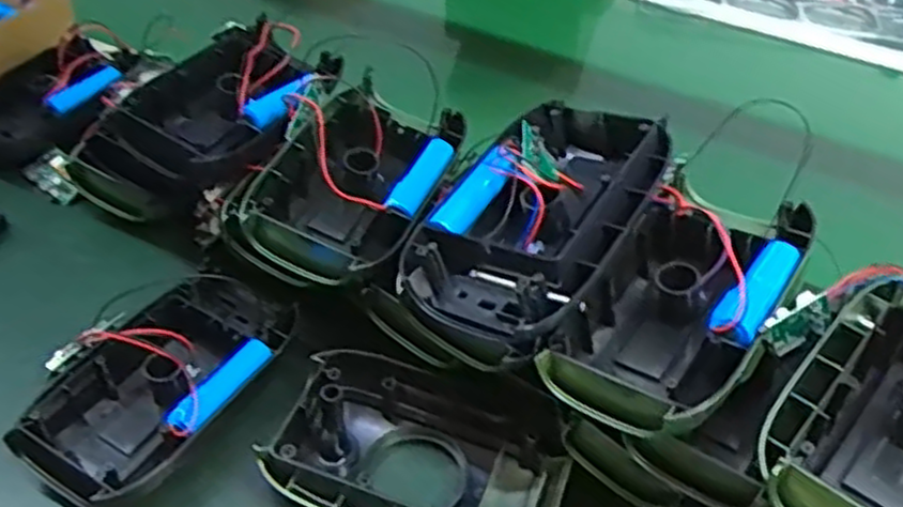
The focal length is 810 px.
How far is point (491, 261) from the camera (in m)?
0.397
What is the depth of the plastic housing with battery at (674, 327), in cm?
40.4
